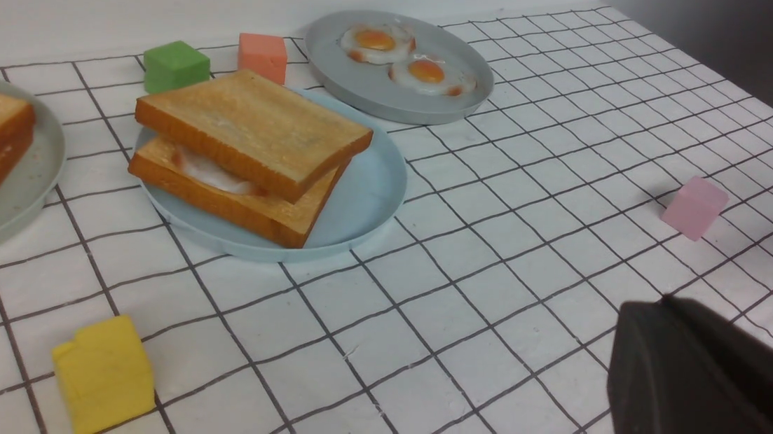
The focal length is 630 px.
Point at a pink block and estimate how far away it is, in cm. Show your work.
Pixel: (697, 205)
Edges: (679, 231), (711, 183)
Size in the image = √((711 - 679)² + (231 - 183)²) = 58 px
Physical size ≈ 4.9 cm
Distance = focal length · physical size / size in the image = 630 · 4.9 / 58 = 53.2 cm
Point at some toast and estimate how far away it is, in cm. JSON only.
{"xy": [270, 135], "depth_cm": 42.8}
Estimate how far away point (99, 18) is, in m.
0.519
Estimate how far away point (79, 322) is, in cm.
34.8
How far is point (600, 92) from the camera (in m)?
0.774
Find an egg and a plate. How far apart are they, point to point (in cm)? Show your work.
Egg: at (379, 44), depth ≈ 64.4 cm
Plate: at (354, 81), depth ≈ 60.3 cm
Offset in the image plane ≈ 5.0 cm
Depth offset = 64.4 - 60.3 = 4.1 cm
Total distance = √(offset in the image plane² + depth offset²) = √(5.0² + 4.1²) = 6.5 cm
